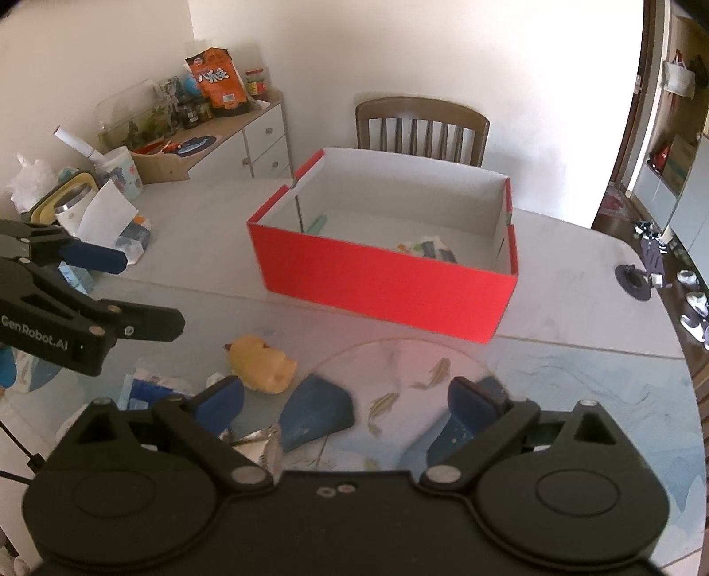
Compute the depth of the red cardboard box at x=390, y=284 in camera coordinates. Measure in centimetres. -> 32.9
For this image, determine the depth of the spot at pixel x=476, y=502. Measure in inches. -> 1.8
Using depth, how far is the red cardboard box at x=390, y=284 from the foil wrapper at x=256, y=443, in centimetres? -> 19.9
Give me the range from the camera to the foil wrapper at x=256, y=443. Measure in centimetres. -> 26.0
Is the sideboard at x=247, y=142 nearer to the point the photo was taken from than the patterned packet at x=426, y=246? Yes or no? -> No.
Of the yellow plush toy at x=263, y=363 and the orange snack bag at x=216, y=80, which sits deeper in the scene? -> orange snack bag
